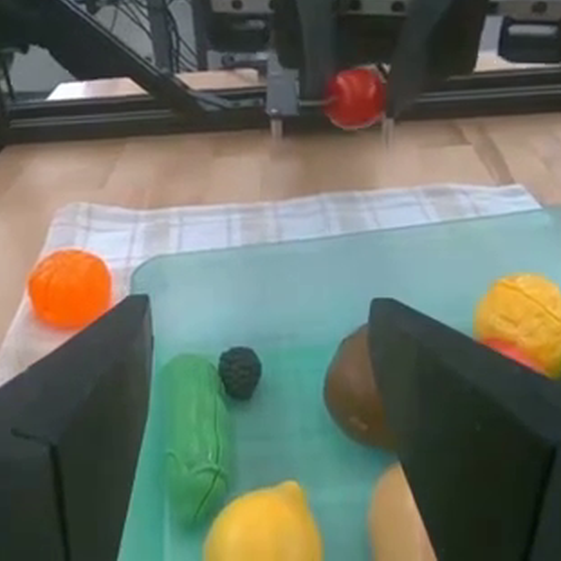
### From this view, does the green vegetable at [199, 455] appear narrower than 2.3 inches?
yes

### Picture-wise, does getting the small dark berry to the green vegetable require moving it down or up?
down

